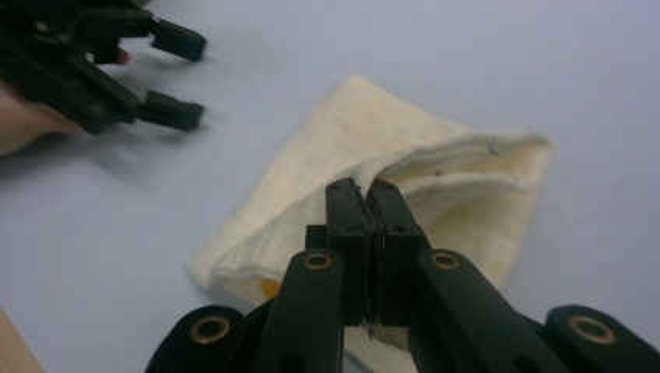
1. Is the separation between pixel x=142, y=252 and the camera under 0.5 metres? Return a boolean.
True
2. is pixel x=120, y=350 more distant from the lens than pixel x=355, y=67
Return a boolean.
False
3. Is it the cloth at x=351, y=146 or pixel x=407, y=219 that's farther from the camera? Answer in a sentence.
Between the cloth at x=351, y=146 and pixel x=407, y=219, the one lying at greater depth is the cloth at x=351, y=146.
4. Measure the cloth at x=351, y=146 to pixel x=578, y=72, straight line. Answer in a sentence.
The cloth at x=351, y=146 and pixel x=578, y=72 sit about 0.164 metres from each other.
